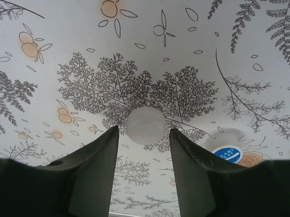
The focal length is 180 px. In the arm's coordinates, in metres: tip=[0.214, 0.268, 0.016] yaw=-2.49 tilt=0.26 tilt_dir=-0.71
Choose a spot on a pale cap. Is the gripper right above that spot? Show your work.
Pale cap: pixel (145, 125)
Where the gripper would land: (143, 130)
Gap right in the image ≈ 0.001 m
Gap up in the image ≈ 0.012 m
Image right, in the arm's axes = (cos(yaw), sin(yaw)) = (cos(-2.49), sin(-2.49)) = (-0.795, -0.606)
Image up, in the arm's axes = (-sin(yaw), cos(yaw)) = (0.606, -0.795)
Move = gap right × image right + gap up × image up = 0.001 × (-0.795, -0.606) + 0.012 × (0.606, -0.795) = (0.006, -0.010) m
Goal = tip + move = (0.214, 0.268) + (0.006, -0.010) = (0.220, 0.258) m
Distance to move = √(0.006² + (-0.010)²) = 0.012 m
Lined up (within 0.02 m)? 0.012 < 0.02, so yes
